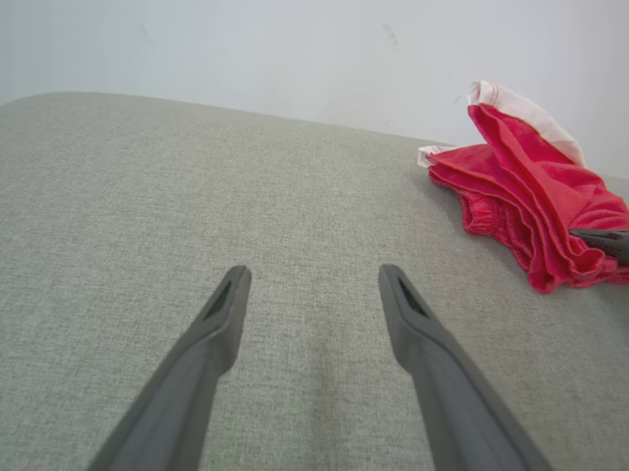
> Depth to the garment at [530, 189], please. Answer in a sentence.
It's 20.2 centimetres away.
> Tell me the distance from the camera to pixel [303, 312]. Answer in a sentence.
I'd say 16.5 centimetres.
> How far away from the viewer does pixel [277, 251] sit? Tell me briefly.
19.1 centimetres or so.
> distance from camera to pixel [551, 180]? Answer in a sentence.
The camera is 20.7 centimetres from pixel [551, 180].
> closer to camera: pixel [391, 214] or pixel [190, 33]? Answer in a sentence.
Pretty sure it's pixel [391, 214].
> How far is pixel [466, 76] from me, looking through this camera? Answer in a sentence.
I'd say 58.2 centimetres.
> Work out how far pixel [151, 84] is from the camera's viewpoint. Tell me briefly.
Maybe 58.5 centimetres.
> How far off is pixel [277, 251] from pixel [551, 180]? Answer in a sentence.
I'd say 18.1 centimetres.
